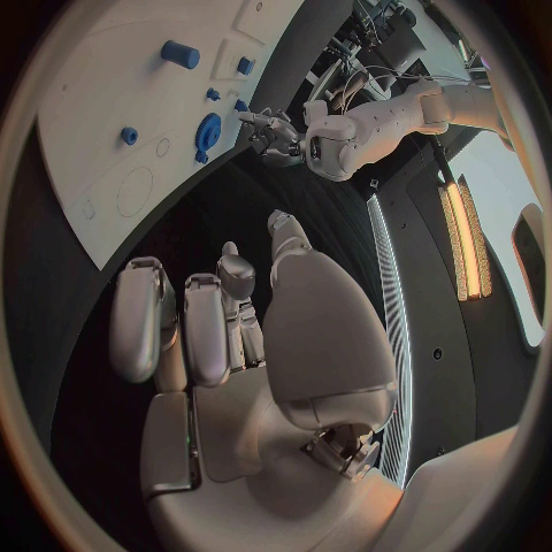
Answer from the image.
[request] How far is the spot at (395,246) located from the spot at (384,206) (centimeters)?
[reply] 91.3 cm
[request] Please tell me whether the spot at (395,246) or the spot at (384,206) is farther from the camera.
[reply] The spot at (384,206)
[request] Now find how far the spot at (395,221) is from the spot at (176,131). (in centimeters)
[reply] 296.7 cm
[request] Say the depth of the spot at (176,131). (in centimeters)
[reply] 15.8 cm
[request] Give the depth of the spot at (153,205) relative to the camera. (in centimeters)
[reply] 19.9 cm
[request] Which has the larger depth value, the spot at (237,123) or the spot at (168,120)?
[reply] The spot at (237,123)
[request] Along the viewing direction, how far away is the spot at (395,221) (centimeters)?
[reply] 205.6 cm
